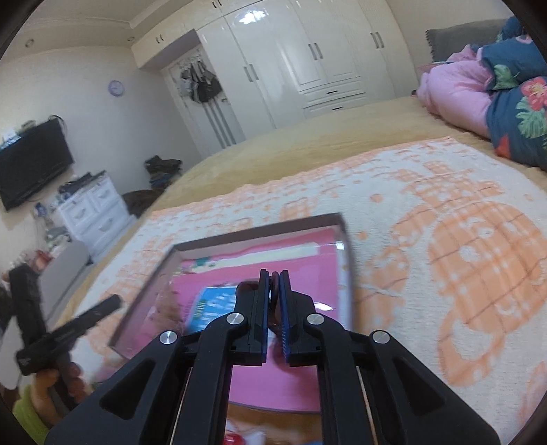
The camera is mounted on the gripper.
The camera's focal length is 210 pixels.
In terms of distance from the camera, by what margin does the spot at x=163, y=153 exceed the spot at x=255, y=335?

about 7.8 feet

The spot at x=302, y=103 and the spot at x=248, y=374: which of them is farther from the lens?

the spot at x=302, y=103

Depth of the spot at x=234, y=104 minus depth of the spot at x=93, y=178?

about 3.7 feet

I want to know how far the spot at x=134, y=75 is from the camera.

about 6.3 feet

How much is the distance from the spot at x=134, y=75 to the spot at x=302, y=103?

about 7.6 feet

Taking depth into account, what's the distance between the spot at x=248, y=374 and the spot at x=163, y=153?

about 9.4 feet

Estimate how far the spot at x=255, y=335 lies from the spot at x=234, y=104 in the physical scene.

about 8.9 feet

